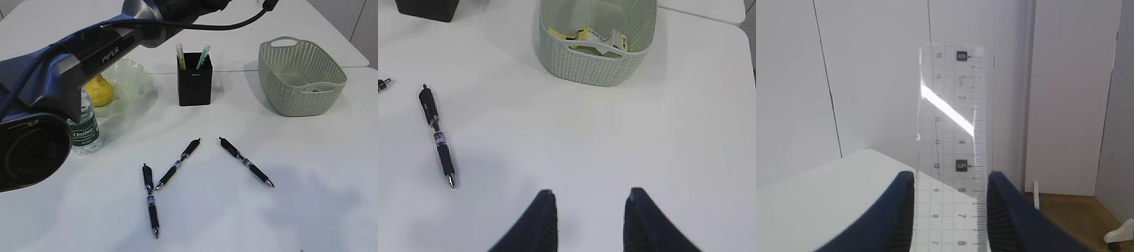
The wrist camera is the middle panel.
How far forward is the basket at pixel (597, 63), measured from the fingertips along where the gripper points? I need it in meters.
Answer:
0.351
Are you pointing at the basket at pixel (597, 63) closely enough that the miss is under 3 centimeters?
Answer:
No
